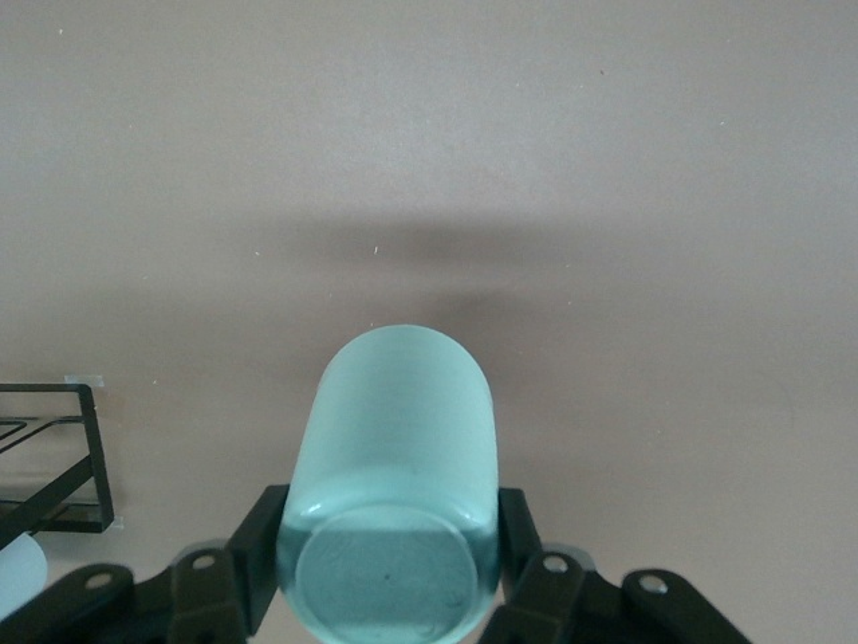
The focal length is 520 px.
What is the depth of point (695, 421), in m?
0.41
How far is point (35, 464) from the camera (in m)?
0.43
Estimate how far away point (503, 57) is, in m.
0.35
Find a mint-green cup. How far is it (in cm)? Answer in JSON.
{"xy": [389, 535], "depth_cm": 12.2}
